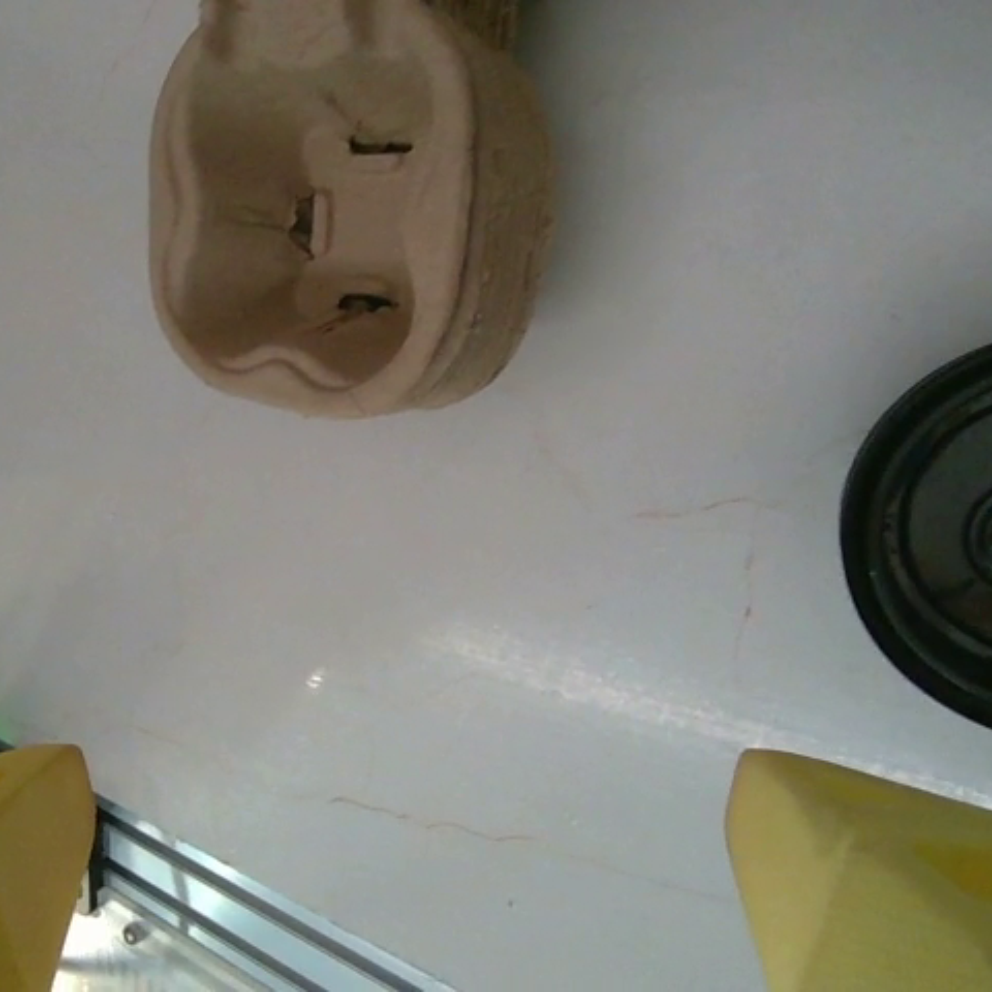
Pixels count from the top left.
Operator: The gripper tips — how far from the lid?
Robot: 16.5 centimeters
